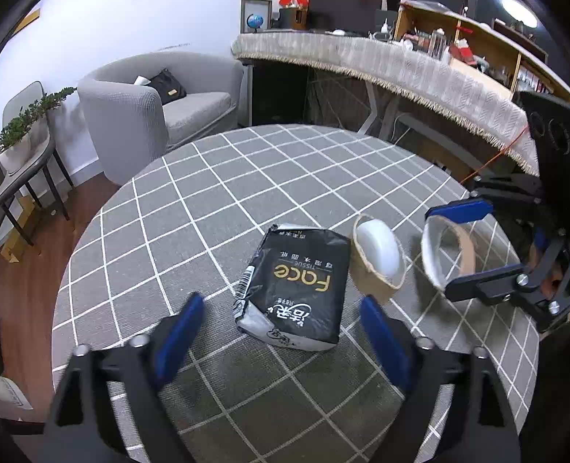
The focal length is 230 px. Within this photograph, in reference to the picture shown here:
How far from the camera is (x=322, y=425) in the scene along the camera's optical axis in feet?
0.270

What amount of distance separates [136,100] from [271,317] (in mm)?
705

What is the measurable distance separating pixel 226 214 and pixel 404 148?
1.139 meters

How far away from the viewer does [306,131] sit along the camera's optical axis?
0.290 metres

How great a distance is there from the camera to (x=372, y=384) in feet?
0.322

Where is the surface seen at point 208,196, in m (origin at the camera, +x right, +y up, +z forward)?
(-0.066, 0.030, 0.186)

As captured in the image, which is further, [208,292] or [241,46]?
[241,46]

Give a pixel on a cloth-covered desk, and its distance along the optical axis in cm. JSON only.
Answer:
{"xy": [392, 74], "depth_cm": 59.5}

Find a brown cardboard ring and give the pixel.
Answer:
[374, 282]

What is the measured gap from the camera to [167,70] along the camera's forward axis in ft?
2.800

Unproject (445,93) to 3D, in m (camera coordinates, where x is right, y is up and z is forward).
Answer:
(0.526, 0.452, 0.483)

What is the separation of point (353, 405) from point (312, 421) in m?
0.024

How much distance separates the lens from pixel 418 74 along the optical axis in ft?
1.704

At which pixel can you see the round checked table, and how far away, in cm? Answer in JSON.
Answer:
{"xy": [246, 183], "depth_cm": 20.2}

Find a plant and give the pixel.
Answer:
(24, 147)

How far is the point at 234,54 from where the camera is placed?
3.784ft

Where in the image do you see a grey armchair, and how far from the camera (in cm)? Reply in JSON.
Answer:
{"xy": [155, 103], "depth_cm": 51.6}

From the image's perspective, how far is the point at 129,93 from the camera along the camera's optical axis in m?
0.456

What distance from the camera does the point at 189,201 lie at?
18.1 centimetres

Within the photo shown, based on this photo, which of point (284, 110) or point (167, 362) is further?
point (284, 110)

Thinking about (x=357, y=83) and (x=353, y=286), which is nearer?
(x=353, y=286)

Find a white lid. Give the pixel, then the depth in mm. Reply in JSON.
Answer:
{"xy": [380, 249], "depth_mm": 119}

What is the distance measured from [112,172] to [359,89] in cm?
140.8
